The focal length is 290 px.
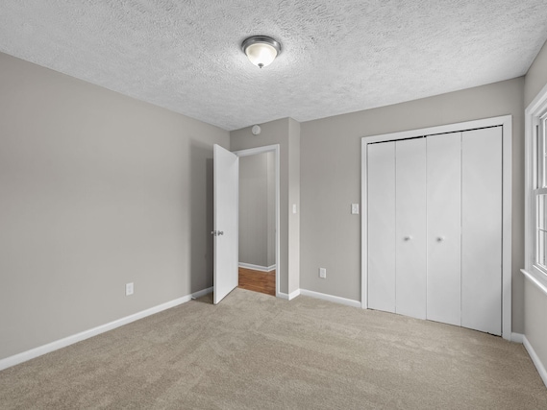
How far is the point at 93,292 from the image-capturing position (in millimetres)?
2662

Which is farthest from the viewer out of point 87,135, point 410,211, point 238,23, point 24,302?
point 410,211

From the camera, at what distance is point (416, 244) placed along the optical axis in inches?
126

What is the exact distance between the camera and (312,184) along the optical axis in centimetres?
388

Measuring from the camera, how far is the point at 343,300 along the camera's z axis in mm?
3643

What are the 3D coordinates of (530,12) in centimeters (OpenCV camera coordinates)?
(154, -116, 179)

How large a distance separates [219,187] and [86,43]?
2.00 metres

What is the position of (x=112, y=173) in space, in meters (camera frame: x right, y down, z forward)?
(-1.63, -0.32, 2.82)

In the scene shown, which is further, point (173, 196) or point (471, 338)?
point (173, 196)

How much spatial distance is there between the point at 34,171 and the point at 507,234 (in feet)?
13.7

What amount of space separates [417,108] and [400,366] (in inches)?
101

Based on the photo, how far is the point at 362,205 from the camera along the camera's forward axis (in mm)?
3498

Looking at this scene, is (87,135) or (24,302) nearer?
(24,302)

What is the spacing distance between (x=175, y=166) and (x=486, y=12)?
3102mm

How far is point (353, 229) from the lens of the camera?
3588 mm

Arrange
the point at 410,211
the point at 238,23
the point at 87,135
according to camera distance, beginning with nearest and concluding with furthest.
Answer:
the point at 238,23
the point at 87,135
the point at 410,211

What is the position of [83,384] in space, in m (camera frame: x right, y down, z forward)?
(-1.34, 1.26, 1.94)

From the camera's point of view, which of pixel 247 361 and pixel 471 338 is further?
pixel 471 338

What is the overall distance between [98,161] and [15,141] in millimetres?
640

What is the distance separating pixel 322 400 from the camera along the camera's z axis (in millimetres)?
1869

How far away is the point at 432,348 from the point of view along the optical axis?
8.43 ft

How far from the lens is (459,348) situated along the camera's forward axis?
258 centimetres

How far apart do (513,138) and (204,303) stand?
369 centimetres
